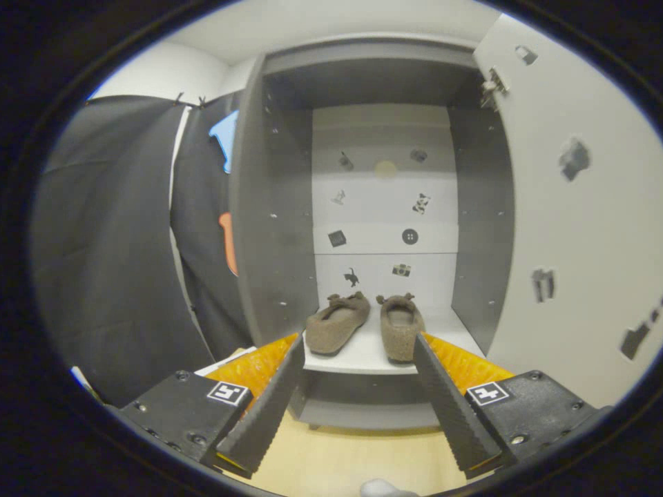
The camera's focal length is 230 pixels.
> Please report how much more distance separates the camera from point [201, 126] than from point [311, 175]. (Unit: mm)
291 millimetres
> Nearer to camera: point [309, 363], or point [241, 159]?
point [241, 159]
> What's the z-distance of the grey shoe cabinet at [274, 221] from the camera, in mm?
344 millimetres
> Can you tell me whether point [495, 206] or point [199, 118] is closer to the camera?
point [495, 206]
> Estimate the camera's range to point [379, 299]. (Unit: mm)
522 millimetres
> Distance of the grey shoe cabinet at [274, 221] relative to point [201, 126], in mm?
975 millimetres
